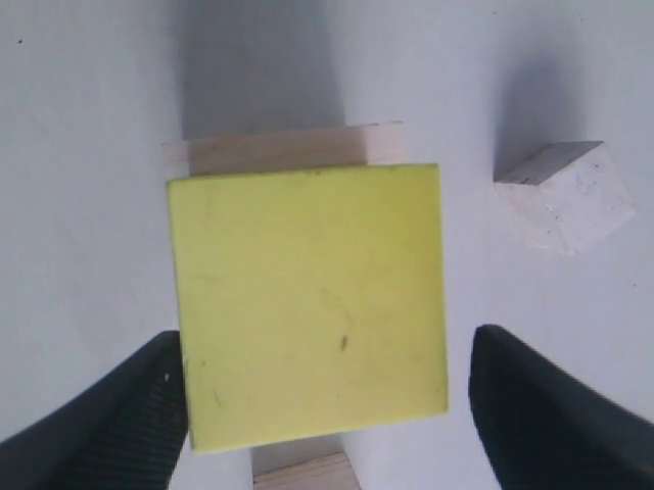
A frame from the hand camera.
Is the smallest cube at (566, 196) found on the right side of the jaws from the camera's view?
Yes.

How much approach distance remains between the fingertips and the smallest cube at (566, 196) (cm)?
12.0 centimetres.

